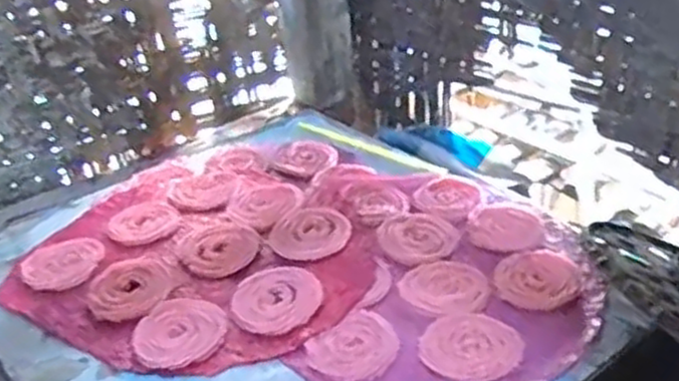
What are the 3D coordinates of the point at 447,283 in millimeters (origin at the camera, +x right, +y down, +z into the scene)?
(104, 90, 733)

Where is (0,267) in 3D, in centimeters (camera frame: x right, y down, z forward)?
(-36.6, 8.3, 82.9)

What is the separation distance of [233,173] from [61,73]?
42.7 cm

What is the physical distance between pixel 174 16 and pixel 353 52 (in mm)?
309

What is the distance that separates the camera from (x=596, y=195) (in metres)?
1.10

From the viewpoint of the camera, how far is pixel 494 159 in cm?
122.3

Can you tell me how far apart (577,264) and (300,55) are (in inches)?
29.29

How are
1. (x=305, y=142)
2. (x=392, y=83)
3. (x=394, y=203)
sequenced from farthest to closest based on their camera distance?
1. (x=392, y=83)
2. (x=305, y=142)
3. (x=394, y=203)

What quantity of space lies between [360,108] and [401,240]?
0.62m

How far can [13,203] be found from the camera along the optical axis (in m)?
1.18

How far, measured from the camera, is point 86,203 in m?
0.96

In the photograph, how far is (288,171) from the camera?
3.145 feet

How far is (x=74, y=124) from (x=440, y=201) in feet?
2.14

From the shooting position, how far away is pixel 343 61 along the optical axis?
1338mm

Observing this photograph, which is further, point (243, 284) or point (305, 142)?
point (305, 142)

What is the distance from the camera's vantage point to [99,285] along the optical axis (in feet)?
2.54

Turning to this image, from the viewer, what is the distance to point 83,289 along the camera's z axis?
30.56 inches

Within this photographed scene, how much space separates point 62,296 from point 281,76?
70.2 cm

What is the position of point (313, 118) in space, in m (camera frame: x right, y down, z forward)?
(-0.037, -0.104, 1.095)

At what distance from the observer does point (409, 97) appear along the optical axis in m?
1.30

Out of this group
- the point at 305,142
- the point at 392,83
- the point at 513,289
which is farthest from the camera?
the point at 392,83

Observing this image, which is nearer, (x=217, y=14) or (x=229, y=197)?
(x=229, y=197)

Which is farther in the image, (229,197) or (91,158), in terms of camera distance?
(91,158)
